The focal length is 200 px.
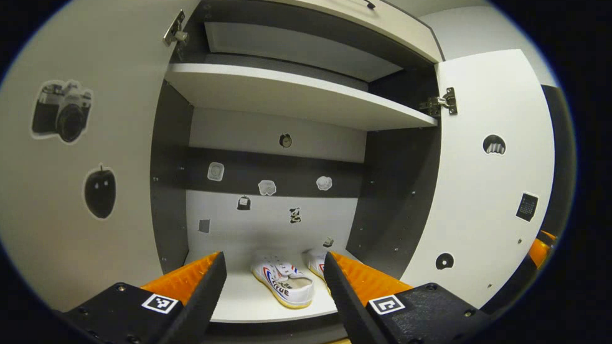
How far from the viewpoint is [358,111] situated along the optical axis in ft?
1.15

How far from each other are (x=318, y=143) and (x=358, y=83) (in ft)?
0.84

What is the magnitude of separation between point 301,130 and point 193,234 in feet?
1.38

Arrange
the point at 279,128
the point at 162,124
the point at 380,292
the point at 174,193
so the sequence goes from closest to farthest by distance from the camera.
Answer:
the point at 380,292 < the point at 162,124 < the point at 174,193 < the point at 279,128

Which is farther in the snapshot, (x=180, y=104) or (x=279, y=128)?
(x=279, y=128)

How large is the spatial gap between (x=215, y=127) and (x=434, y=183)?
499mm

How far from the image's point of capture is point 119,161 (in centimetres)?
10.6

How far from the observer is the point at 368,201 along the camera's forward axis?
0.54m

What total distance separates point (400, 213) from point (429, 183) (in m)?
0.11

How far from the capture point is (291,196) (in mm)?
511

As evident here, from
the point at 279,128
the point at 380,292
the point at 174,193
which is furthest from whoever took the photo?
the point at 279,128

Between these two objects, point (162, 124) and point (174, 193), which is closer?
point (162, 124)

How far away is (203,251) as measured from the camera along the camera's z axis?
44.4 cm

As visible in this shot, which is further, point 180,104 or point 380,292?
point 180,104

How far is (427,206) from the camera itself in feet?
1.13

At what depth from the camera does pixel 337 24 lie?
25.0 centimetres

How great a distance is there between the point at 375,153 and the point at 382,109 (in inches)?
9.16

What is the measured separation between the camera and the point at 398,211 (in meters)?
0.43

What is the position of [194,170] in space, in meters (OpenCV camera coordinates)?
(-0.264, -0.002, 0.421)

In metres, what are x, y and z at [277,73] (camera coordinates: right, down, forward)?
(-0.033, -0.145, 0.228)

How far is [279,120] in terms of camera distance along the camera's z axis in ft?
1.56

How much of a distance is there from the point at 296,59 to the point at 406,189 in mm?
450

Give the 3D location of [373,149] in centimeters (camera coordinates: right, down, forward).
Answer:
(19.2, -7.0, 53.9)
